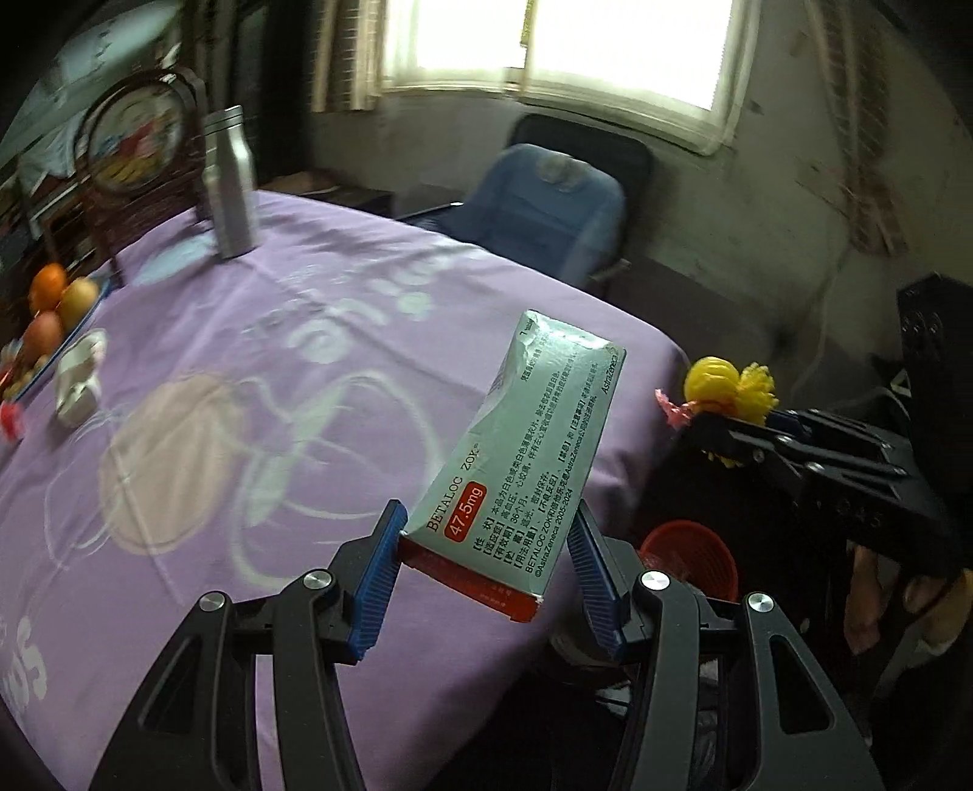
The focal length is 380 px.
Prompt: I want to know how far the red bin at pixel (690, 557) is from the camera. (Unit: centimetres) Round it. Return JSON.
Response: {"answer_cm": 60}

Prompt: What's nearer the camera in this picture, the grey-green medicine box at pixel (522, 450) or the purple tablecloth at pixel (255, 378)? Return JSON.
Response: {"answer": "grey-green medicine box"}

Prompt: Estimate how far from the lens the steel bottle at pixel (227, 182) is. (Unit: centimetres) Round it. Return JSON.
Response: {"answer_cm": 31}

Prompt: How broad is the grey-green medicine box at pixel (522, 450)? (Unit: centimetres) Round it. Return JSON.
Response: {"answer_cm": 4}

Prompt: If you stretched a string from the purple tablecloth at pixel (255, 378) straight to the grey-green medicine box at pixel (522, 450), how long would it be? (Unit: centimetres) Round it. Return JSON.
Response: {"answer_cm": 24}

